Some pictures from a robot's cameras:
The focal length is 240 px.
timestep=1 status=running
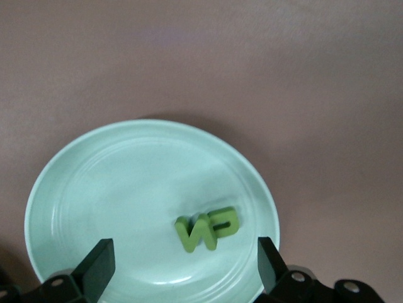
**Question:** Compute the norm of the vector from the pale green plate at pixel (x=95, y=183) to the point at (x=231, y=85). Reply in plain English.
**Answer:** approx 0.136 m

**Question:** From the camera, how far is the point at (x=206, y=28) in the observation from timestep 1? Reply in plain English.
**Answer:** The point at (x=206, y=28) in the observation from timestep 1 sits about 0.180 m away.

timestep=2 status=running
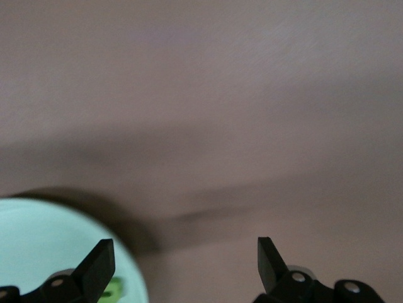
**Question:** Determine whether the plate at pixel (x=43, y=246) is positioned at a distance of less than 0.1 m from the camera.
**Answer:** no

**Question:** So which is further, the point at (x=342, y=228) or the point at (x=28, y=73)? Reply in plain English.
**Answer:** The point at (x=342, y=228), it's more distant.

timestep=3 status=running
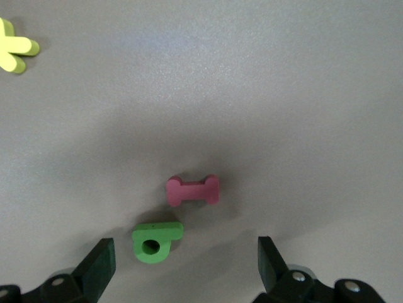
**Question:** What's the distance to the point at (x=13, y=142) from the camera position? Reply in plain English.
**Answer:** About 0.148 m from the camera.

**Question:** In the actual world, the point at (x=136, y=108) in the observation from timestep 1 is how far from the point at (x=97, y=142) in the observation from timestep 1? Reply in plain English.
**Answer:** Estimated: 0.040 m.

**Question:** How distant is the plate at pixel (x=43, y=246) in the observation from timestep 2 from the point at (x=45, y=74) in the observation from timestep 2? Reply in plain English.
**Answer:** They're about 0.148 m apart.

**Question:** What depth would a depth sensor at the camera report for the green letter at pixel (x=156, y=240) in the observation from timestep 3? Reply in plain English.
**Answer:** About 0.154 m.

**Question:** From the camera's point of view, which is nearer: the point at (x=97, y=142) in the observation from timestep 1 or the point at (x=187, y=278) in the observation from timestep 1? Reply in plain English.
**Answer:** The point at (x=97, y=142) in the observation from timestep 1 is nearer the lens.

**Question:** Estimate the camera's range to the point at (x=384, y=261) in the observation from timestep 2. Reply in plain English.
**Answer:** Somewhere near 0.243 m.

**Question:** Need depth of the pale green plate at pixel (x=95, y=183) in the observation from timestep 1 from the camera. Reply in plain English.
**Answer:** Roughly 0.199 m from the viewpoint.

